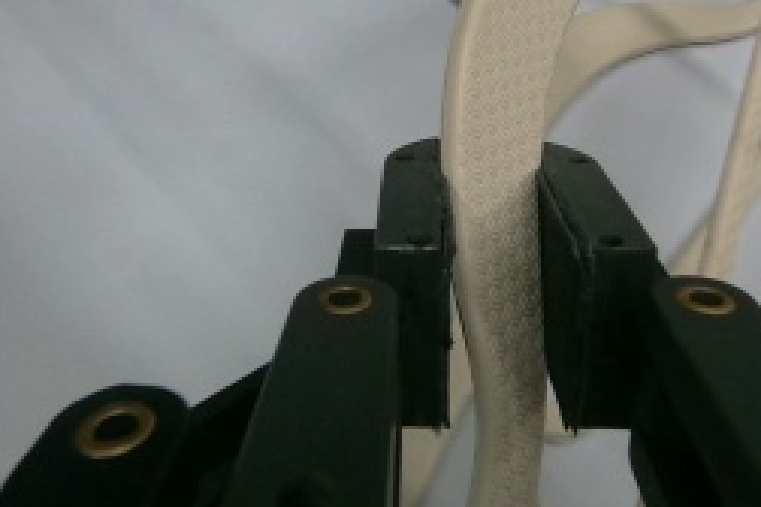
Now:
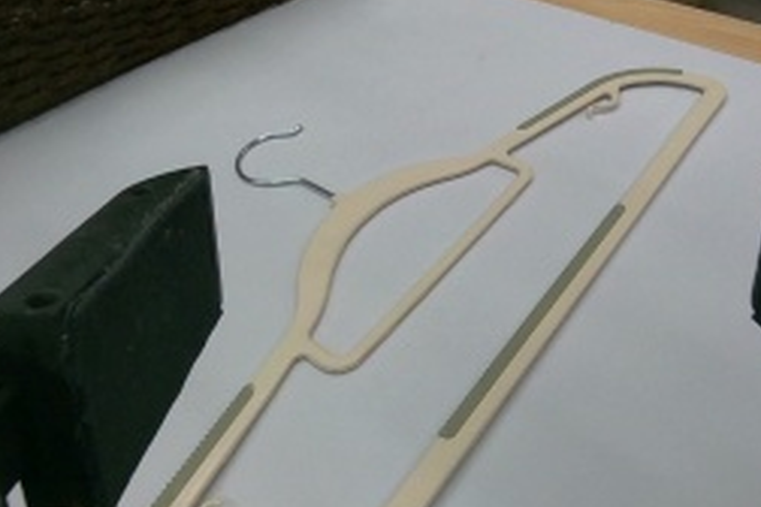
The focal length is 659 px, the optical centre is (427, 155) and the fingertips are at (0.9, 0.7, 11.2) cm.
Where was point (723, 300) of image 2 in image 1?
out of view
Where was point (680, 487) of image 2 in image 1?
out of view
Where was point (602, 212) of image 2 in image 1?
out of view
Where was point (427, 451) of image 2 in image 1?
out of view
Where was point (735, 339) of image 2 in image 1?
out of view
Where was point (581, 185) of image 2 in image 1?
out of view
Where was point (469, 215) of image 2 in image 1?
[748, 120]
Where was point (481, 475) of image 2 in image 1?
out of view
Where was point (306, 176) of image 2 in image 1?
out of view
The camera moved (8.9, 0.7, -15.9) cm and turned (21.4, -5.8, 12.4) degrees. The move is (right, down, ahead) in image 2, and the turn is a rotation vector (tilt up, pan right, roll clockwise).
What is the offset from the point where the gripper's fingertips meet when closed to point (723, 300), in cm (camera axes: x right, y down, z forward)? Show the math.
Same point in image 1: out of view, so can't triangulate
Estimated depth ~ 27.4 cm
Right of the camera = (x - centre x) * depth / focal length = (723 - 427) * 27.4 / 659 = 12.3 cm
Down from the camera = (y - centre y) * depth / focal length = (300 - 155) * 27.4 / 659 = 6.0 cm
Offset = (right, down, depth) - fingertips = (12.3, 6.0, 27.4) - (0.9, 0.7, 11.2) = (11.4, 5.3, 16.2) cm
Is that point where the fingertips would close? no
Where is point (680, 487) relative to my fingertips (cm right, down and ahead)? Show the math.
Same point in image 1: out of view, so can't triangulate
Estimated depth ~ 21.6 cm
Right of the camera ~ 8.4 cm
Down from the camera ~ 11.0 cm
Offset = (right, down, depth) - fingertips = (8.4, 11.0, 21.6) - (0.9, 0.7, 11.2) = (7.5, 10.3, 10.4) cm
Is that point where the fingertips would close? no
